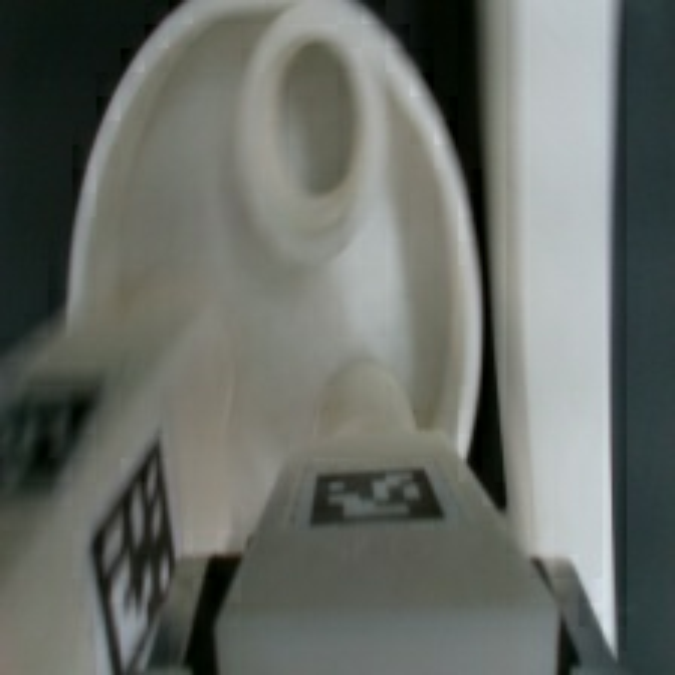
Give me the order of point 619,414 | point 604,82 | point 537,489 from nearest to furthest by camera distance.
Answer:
point 604,82, point 537,489, point 619,414

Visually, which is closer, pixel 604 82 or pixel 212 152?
pixel 604 82

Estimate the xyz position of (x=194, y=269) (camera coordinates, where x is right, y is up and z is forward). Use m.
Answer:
(-0.042, 0.010, 0.136)

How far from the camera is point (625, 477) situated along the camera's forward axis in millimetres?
156

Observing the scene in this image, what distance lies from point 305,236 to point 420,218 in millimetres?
32

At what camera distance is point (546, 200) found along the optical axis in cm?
11.0

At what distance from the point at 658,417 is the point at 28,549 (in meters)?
0.168

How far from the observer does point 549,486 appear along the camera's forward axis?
124mm

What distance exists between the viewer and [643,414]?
15.1 cm

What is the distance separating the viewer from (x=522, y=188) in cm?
11.0

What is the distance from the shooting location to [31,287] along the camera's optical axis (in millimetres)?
145

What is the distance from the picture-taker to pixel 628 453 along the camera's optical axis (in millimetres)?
154

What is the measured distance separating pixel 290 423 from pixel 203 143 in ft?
0.168

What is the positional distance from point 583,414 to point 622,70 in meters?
0.056

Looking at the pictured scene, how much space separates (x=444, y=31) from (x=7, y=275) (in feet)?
0.442

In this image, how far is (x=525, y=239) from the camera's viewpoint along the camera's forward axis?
112mm

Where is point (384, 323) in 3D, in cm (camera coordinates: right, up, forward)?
(1.2, 0.1, 13.8)

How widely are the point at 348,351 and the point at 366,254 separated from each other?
17 millimetres

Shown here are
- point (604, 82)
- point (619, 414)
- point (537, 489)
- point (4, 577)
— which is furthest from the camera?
point (619, 414)

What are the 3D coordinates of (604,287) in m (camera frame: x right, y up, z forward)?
(0.062, 0.006, 0.113)

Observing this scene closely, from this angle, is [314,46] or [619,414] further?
[619,414]

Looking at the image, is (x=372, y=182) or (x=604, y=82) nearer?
(x=604, y=82)

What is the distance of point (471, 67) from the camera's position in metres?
0.129
